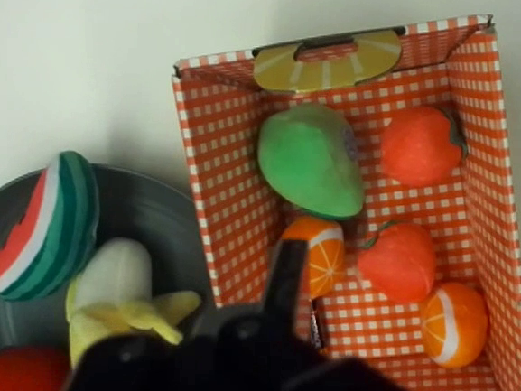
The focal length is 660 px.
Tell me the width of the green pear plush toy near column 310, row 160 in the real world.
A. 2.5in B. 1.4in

A.

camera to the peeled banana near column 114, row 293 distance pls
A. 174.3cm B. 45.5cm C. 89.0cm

B.

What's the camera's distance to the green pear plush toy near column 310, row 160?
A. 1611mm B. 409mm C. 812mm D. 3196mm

B.

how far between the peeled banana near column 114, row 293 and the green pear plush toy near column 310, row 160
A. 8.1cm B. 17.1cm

B.

